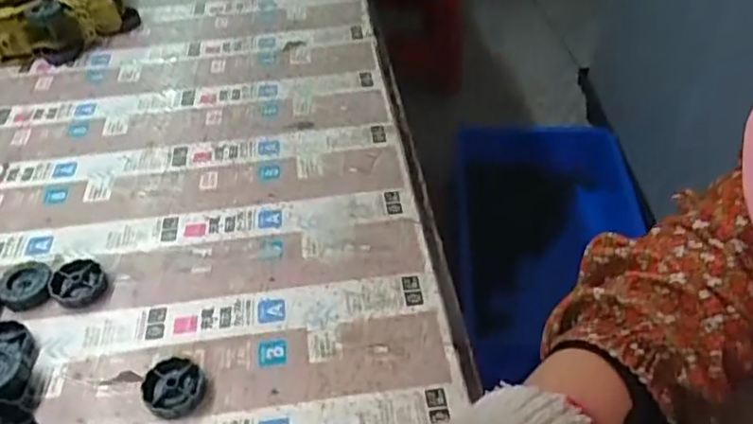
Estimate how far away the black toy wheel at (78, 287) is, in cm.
46.2
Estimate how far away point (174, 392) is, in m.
0.393
